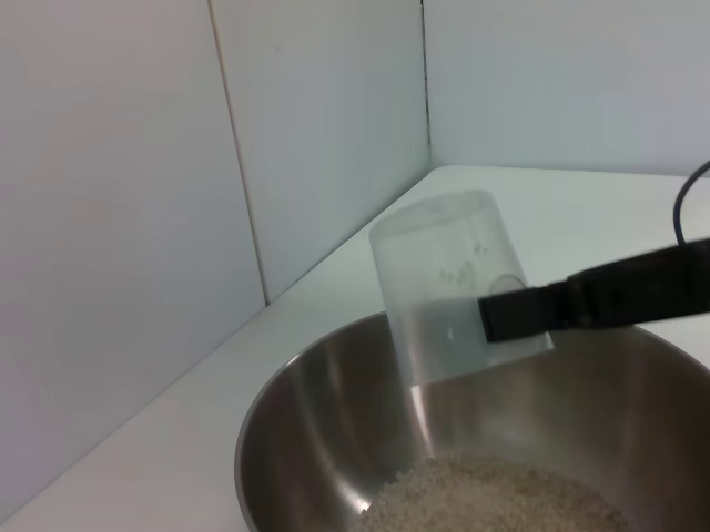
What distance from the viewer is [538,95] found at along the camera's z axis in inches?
31.25

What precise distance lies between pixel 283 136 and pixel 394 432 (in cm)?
29.6

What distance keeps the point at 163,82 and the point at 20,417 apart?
23.1 cm

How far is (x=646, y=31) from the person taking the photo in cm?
71.1

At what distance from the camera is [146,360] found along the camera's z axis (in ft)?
1.59

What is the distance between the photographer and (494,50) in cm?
79.2

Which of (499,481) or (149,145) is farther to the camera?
(149,145)

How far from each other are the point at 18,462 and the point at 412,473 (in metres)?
0.23

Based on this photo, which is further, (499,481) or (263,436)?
(499,481)

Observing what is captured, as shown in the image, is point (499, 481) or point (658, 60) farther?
point (658, 60)

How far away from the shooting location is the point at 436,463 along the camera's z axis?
0.40 meters

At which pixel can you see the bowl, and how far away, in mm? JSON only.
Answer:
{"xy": [323, 432], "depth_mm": 373}

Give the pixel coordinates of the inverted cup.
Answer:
[448, 283]

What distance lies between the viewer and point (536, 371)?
15.56 inches

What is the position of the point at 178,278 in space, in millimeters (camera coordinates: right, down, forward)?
(-125, 7, 499)

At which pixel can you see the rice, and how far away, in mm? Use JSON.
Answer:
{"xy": [488, 499], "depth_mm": 370}

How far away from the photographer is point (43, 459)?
0.42 meters

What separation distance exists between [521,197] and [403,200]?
0.14 metres

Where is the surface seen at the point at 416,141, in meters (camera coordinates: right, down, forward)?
(0.086, -0.159, 0.843)

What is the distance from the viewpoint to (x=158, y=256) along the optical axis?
0.48 meters
